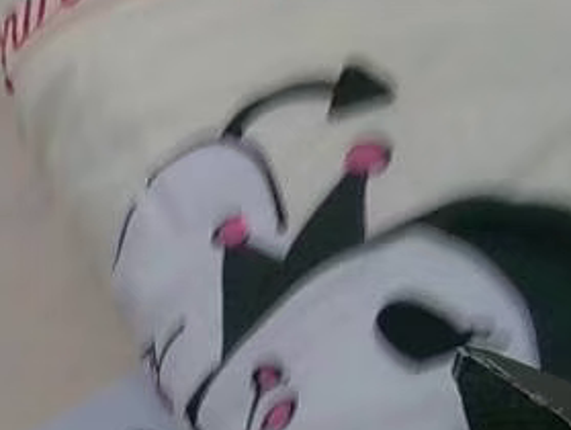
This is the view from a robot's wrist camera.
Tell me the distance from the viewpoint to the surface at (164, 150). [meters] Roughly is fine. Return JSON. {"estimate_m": 0.24}
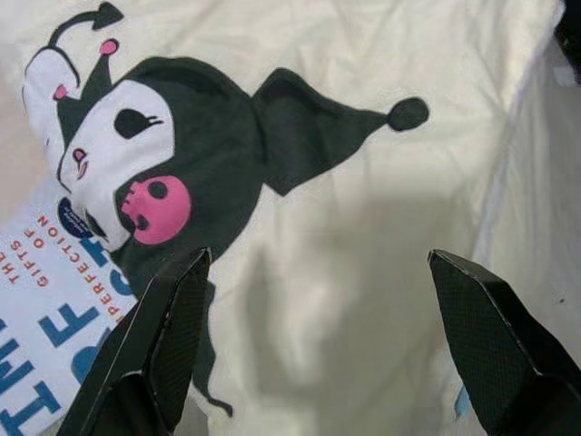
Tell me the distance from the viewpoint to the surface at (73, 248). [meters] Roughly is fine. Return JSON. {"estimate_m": 0.29}
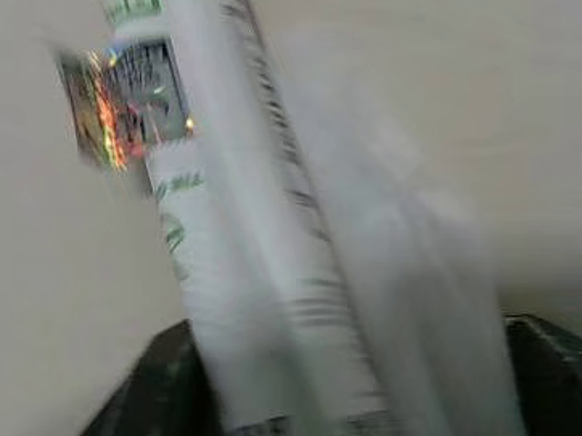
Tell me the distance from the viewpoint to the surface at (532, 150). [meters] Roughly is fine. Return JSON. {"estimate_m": 0.11}
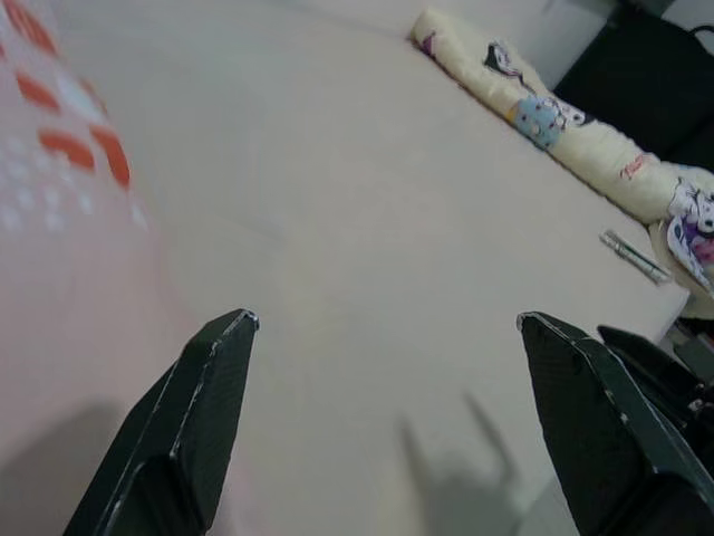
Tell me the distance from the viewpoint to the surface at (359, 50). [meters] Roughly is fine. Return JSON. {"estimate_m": 0.91}
